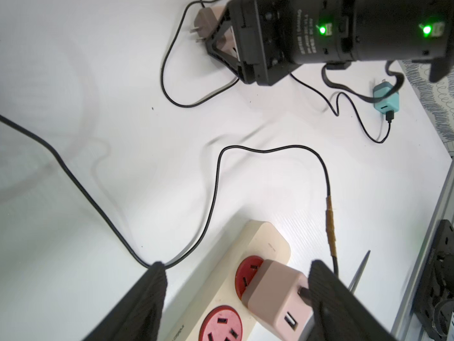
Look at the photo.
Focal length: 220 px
(1) Is the power strip to your left, gripper-wise?
[A] No
[B] Yes
Solution: [A]
(2) Along the gripper's pointing direction, how far is the fingertip plane from the power strip?
[A] 8 cm
[B] 5 cm
Solution: [A]
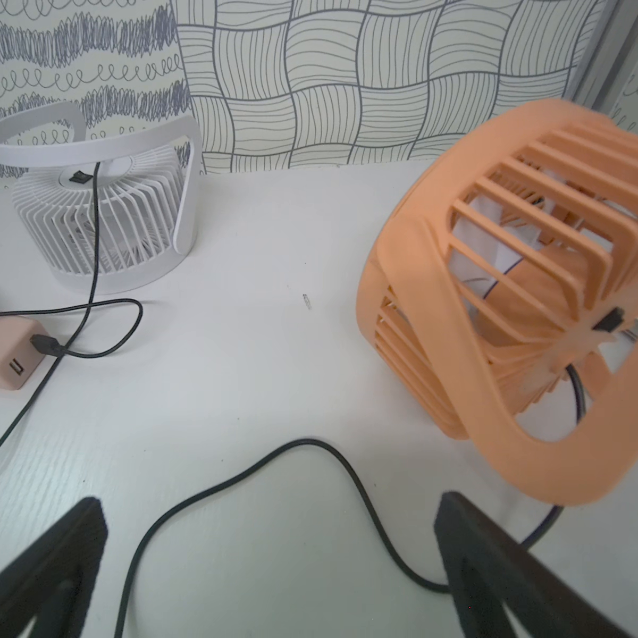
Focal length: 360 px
(3) Is the white fan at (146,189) to your left, gripper-wise?
[A] Yes
[B] No
Solution: [A]
(4) Along the gripper's pointing direction, how far is the fingertip plane from the white fan?
[A] 34 cm
[B] 20 cm
[C] 57 cm
Solution: [B]
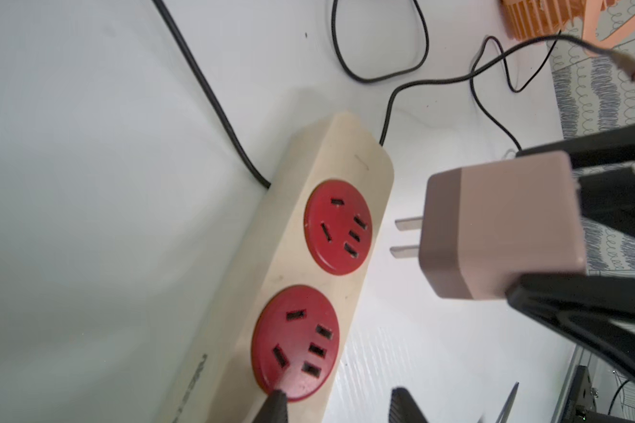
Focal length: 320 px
(5) Is the adapter at (500,222) to your left, gripper-wise?
[A] No
[B] Yes
Solution: [A]
(6) Along the gripper's pointing direction, how far is the fingertip plane from the adapter at (500,222)?
[A] 2 cm
[B] 3 cm
Solution: [B]
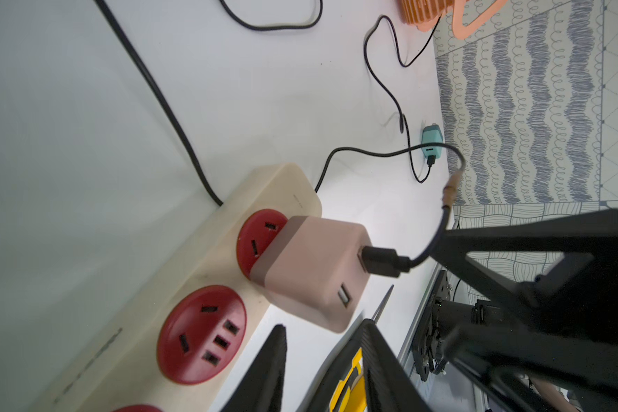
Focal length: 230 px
(7) Is the power strip to your left, gripper-wise?
[A] Yes
[B] No
Solution: [A]
